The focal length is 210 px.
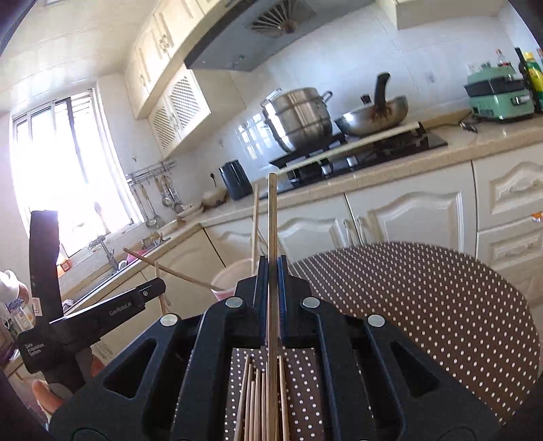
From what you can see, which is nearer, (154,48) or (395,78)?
(395,78)

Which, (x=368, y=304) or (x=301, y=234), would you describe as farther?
(x=301, y=234)

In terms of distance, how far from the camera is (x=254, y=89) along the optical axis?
1.212 m

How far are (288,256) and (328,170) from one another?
391 millimetres

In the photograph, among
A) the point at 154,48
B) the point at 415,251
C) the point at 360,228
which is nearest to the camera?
the point at 415,251

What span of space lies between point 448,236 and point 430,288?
396 millimetres

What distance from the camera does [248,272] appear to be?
31.5 cm

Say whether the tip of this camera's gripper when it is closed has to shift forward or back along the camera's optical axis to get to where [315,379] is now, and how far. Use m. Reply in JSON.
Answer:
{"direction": "forward", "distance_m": 0.053}

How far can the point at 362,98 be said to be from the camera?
2.257 ft

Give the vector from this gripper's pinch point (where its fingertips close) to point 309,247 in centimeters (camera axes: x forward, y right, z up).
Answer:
(64.9, 13.9, -10.6)

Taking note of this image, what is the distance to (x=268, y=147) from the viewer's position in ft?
4.536

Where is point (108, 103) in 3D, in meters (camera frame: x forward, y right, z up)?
(1.200, -1.401, 0.909)

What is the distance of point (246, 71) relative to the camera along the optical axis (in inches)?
44.48

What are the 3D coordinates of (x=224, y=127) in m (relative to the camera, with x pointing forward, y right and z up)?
(1.484, -0.364, 0.626)

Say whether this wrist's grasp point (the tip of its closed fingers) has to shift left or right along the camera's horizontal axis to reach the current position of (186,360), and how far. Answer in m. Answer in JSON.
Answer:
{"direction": "left", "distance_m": 0.033}

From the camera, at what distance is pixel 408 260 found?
29.3 centimetres

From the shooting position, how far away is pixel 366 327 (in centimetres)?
6.1

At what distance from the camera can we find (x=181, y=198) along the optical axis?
1638mm

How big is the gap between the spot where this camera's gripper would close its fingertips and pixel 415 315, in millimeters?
214

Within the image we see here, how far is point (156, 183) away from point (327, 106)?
1.368 metres

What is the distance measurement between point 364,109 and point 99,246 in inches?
66.79

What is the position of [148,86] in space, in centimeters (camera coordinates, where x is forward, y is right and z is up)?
(112.4, -90.2, 89.0)

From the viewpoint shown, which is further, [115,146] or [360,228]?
[115,146]

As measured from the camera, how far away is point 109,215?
1243 mm

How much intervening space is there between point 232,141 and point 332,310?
1581mm

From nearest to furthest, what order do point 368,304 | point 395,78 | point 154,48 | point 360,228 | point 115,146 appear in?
point 368,304 < point 360,228 < point 395,78 < point 154,48 < point 115,146

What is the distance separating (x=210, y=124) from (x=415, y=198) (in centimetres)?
128.4
